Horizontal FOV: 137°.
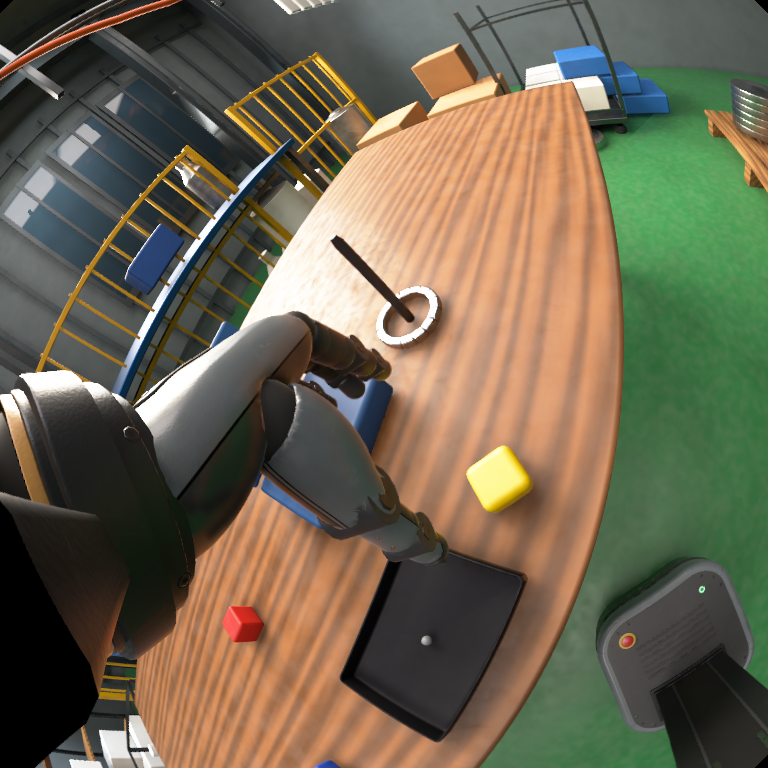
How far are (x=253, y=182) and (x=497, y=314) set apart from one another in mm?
2080

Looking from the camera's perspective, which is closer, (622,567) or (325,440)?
(325,440)

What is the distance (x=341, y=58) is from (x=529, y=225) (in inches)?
199.42

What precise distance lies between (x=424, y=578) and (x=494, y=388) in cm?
23.8

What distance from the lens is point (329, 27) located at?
7.738 feet

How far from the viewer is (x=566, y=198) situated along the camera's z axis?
0.42m

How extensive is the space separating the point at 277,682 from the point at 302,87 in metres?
5.17

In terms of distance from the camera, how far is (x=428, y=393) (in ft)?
1.40

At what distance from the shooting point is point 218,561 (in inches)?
21.10

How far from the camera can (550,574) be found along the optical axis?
9.66 inches

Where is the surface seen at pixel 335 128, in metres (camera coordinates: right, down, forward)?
(-0.451, -2.376, 2.309)

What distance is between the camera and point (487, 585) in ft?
0.90

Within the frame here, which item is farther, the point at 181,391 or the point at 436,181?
the point at 436,181

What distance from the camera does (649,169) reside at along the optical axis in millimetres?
1178

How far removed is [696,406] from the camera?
76.1cm

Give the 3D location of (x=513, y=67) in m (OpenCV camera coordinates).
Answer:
(1.317, -3.218, 1.933)

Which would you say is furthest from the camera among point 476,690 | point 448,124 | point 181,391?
point 448,124

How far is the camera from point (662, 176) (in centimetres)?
110.9

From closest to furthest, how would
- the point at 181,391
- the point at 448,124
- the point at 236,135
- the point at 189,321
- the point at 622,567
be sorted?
the point at 181,391, the point at 622,567, the point at 448,124, the point at 236,135, the point at 189,321

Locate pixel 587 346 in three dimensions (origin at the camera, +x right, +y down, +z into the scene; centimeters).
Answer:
(23.7, -4.4, 32.1)

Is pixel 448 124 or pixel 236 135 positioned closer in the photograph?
pixel 448 124

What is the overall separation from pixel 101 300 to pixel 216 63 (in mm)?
3954

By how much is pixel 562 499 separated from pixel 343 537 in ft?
0.86
